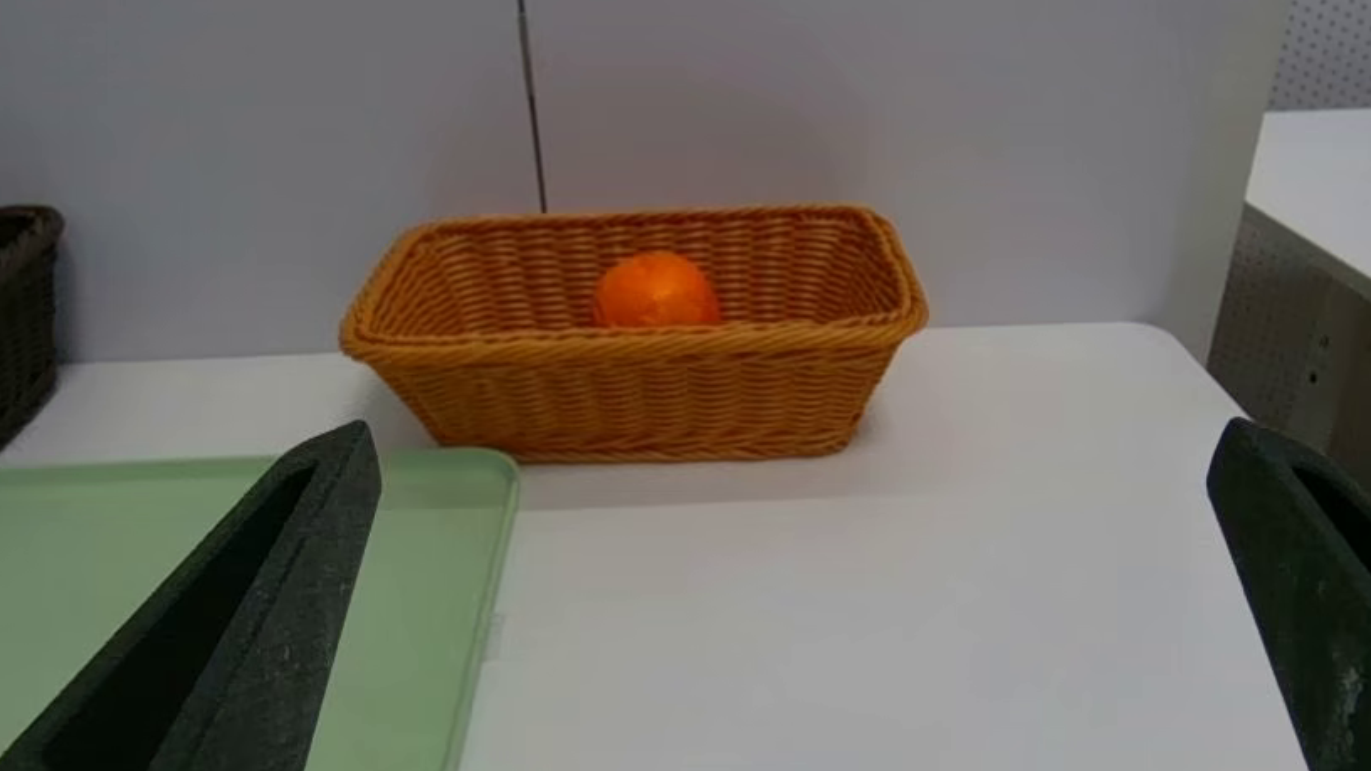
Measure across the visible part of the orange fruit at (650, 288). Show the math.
Actual span ≈ 6.1 cm
Edge pixels: (597, 291), (709, 285)
Apparent span = √((709 - 597)² + (291 - 285)²) = 112 px
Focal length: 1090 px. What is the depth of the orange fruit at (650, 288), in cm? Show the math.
Distance = focal length × actual span / apparent span = 1090 × 6.1 / 112 = 59.4 cm
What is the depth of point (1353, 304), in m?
0.918
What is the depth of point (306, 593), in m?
0.099
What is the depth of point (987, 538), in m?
0.515
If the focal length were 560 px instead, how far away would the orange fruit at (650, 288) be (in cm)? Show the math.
Distance = focal length × actual span / apparent span = 560 × 6.1 / 112 = 30.5 cm
